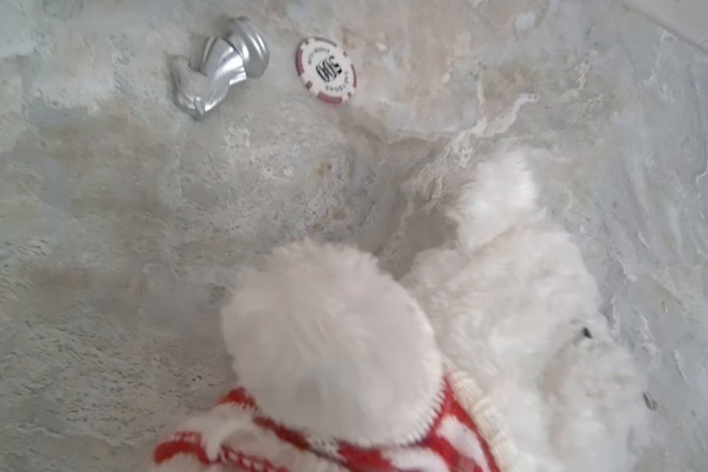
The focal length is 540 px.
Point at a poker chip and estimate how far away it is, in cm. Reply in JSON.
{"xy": [326, 69], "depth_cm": 31.9}
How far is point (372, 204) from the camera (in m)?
0.308
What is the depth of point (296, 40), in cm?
31.9
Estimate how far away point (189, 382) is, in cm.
23.0
